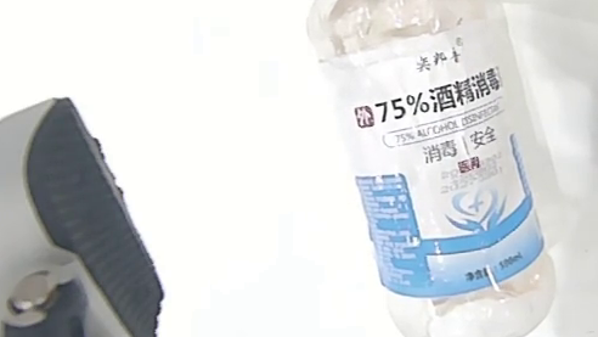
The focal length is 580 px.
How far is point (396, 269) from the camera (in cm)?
20.7
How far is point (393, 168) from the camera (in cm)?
19.4
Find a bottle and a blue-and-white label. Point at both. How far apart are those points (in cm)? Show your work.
Bottle: at (412, 45), depth ≈ 18.5 cm
Blue-and-white label: at (434, 121), depth ≈ 18.9 cm
Offset in the image plane ≈ 2.5 cm
Depth offset = 18.9 − 18.5 = 0.4 cm
Distance = √(offset in the image plane² + depth offset²) = √(2.5² + 0.4²) = 2.5 cm
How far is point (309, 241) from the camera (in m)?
0.282
